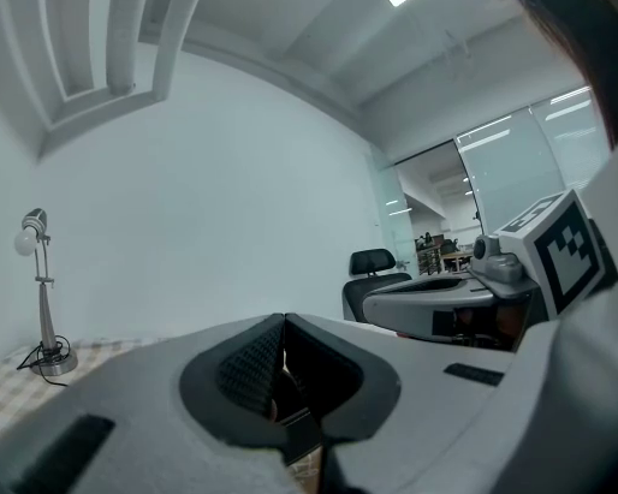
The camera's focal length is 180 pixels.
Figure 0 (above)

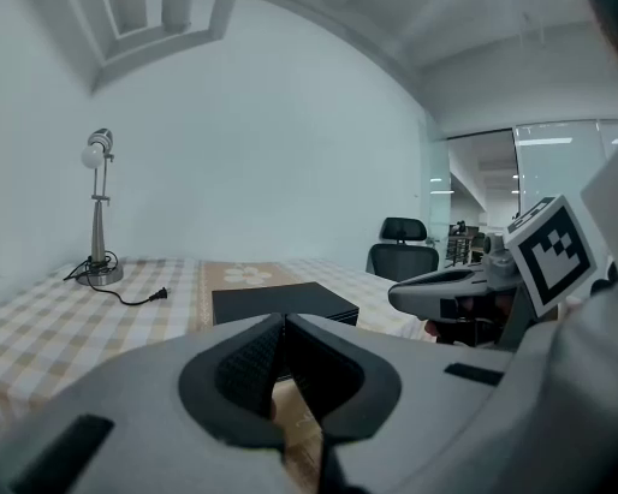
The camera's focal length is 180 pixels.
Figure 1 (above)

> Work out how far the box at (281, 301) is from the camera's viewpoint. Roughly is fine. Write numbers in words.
twenty-eight centimetres
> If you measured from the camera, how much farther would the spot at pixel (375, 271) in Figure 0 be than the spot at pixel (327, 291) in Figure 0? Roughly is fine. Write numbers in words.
twenty-five centimetres
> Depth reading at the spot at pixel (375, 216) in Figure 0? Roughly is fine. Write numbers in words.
one hundred seventy-seven centimetres
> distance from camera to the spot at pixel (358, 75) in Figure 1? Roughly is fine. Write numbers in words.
one hundred one centimetres
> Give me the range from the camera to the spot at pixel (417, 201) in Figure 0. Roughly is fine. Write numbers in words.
three hundred ninety-two centimetres
